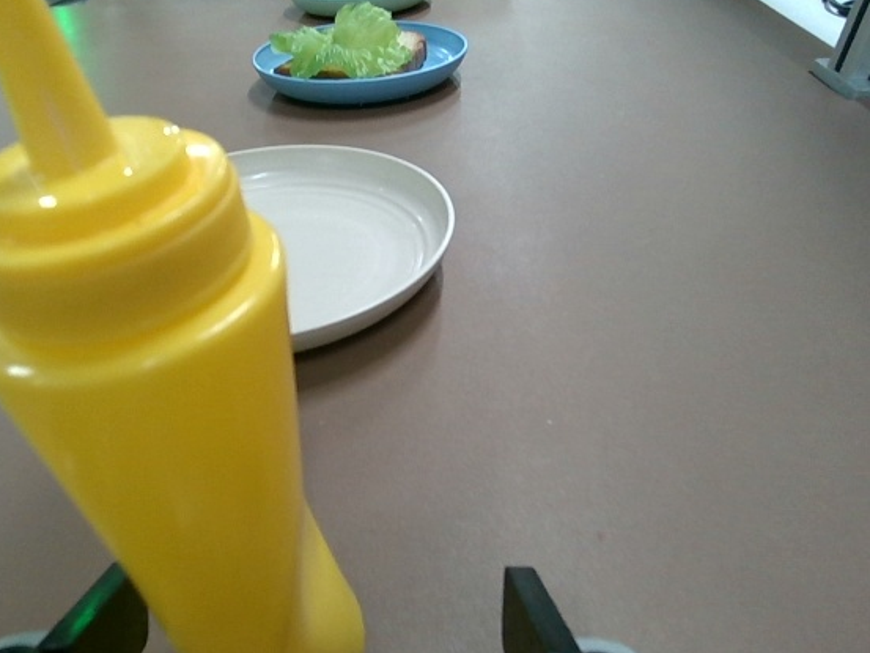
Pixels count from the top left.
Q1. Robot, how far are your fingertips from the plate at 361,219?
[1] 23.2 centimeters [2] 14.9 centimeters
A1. 1

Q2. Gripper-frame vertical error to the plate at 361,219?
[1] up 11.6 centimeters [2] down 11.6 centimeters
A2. 1

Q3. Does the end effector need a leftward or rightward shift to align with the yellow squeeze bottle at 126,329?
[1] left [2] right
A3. 1

